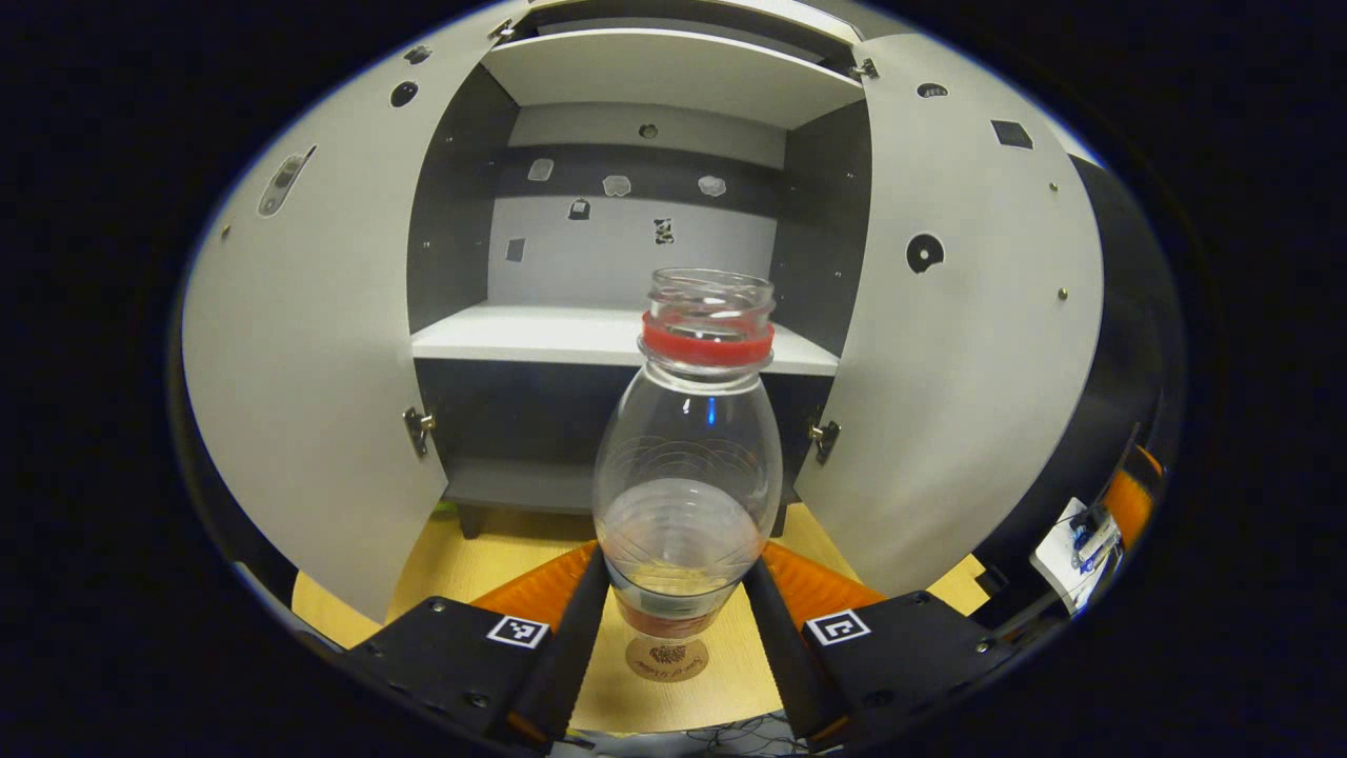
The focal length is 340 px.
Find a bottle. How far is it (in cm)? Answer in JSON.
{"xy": [689, 451], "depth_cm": 8.2}
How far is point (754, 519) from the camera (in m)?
0.093
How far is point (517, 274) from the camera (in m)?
0.493
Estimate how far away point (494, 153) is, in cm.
34.7
